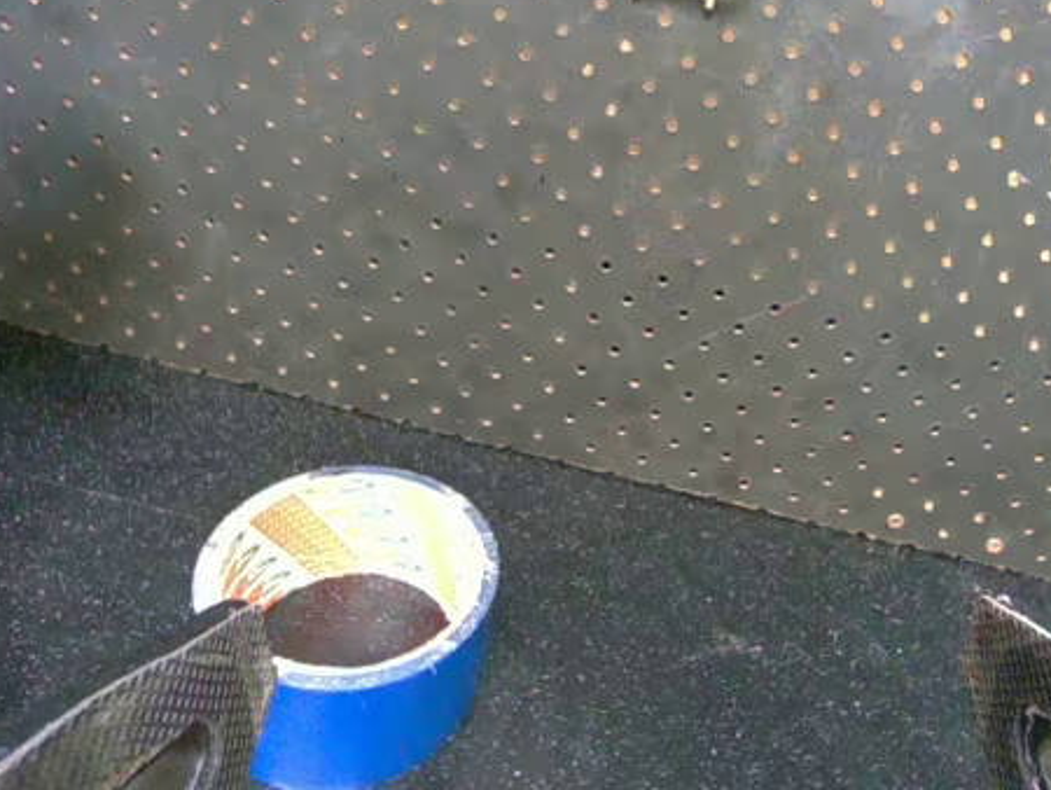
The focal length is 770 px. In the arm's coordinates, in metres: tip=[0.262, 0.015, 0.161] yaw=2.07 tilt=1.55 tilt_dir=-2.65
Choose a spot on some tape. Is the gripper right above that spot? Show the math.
Tape: at (356, 615)
Where the gripper would land: below the image
Offset right in the image ≈ -0.065 m
Offset up in the image ≈ 0.124 m
Image right, in the arm's axes = (cos(yaw), sin(yaw)) = (cos(2.07), sin(2.07)) = (-0.479, 0.878)
Image up, in the arm's axes = (-sin(yaw), cos(yaw)) = (-0.878, -0.479)
Move = offset right × image right + offset up × image up = -0.065 × (-0.479, 0.878) + 0.124 × (-0.878, -0.479) = (-0.078, -0.116) m
Goal = tip + move = (0.262, 0.015) + (-0.078, -0.116) = (0.184, -0.101) m
Length of the move = √((-0.078)² + (-0.116)²) = 0.140 m
Lined up (within 0.02 m)? 0.140 ≥ 0.02, so no
